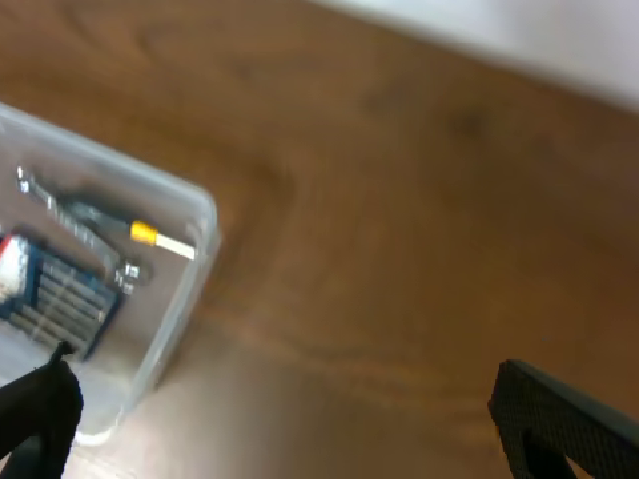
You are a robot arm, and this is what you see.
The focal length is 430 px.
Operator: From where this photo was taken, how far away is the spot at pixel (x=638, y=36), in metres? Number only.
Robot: 0.369
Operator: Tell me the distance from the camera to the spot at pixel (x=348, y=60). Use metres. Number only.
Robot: 0.431
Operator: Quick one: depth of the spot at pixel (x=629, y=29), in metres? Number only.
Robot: 0.368
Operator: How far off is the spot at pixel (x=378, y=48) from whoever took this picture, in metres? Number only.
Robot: 0.434
